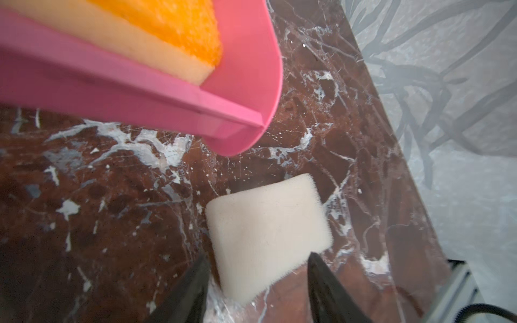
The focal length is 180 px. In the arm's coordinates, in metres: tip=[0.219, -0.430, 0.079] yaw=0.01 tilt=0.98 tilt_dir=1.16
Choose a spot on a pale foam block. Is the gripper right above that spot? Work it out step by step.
Pale foam block: pixel (268, 223)
Where the gripper would land: (226, 257)
Gap right in the picture ≈ 0.034 m
Gap up in the picture ≈ 0.023 m
Picture right, in the arm's axes = (cos(yaw), sin(yaw)) = (cos(0.01), sin(0.01)) = (1.000, 0.010)
Picture up, in the arm's axes = (-sin(yaw), cos(yaw)) = (-0.010, 1.000)
Move = gap right · picture right + gap up · picture up = 0.034 · (1.000, 0.010) + 0.023 · (-0.010, 1.000) = (0.034, 0.023) m
Target = tip + move = (0.219, -0.430) + (0.034, 0.023) = (0.253, -0.407) m
Distance to move = √(0.034² + 0.023²) = 0.041 m
Lined up (within 0.02 m)? 0.041 ≥ 0.02, so no
